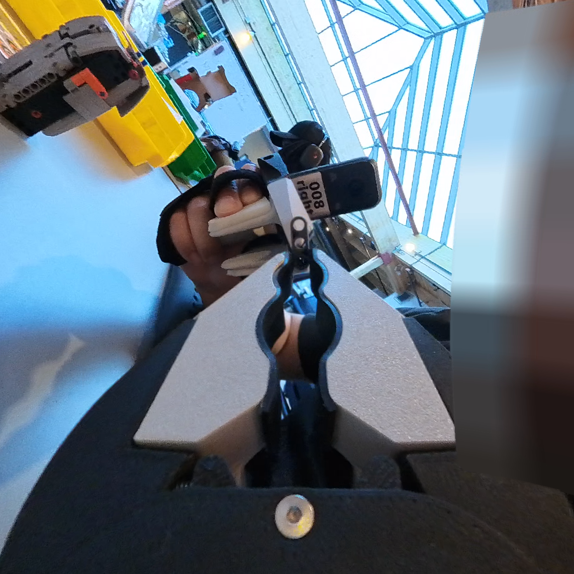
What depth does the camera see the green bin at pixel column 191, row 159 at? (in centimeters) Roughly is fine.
91
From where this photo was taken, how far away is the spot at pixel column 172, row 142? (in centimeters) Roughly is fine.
55
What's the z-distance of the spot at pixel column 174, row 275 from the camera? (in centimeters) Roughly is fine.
41
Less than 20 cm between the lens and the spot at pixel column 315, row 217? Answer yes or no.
no
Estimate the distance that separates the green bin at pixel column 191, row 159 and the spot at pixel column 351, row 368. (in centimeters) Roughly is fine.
94
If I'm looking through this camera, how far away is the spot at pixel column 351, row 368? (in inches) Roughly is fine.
3
